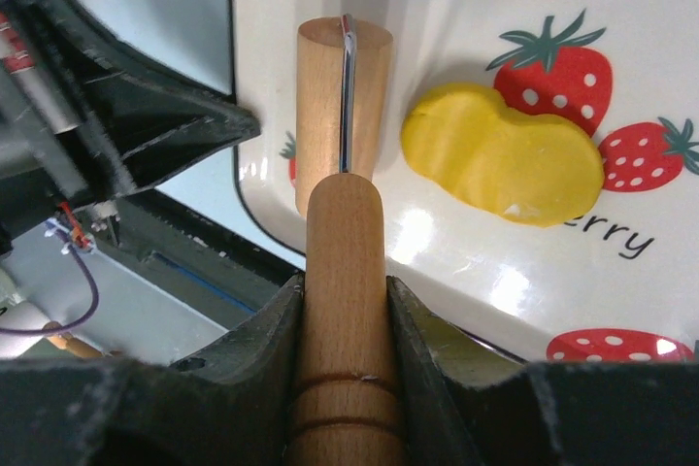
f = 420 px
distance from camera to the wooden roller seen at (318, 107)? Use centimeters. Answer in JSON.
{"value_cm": 17.6}
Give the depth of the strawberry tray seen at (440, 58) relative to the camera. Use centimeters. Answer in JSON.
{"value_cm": 18.9}
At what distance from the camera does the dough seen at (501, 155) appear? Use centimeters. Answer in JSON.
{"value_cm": 19.2}
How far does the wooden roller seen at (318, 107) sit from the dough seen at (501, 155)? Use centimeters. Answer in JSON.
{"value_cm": 8.6}
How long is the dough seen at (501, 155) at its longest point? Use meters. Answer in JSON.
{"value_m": 0.094}
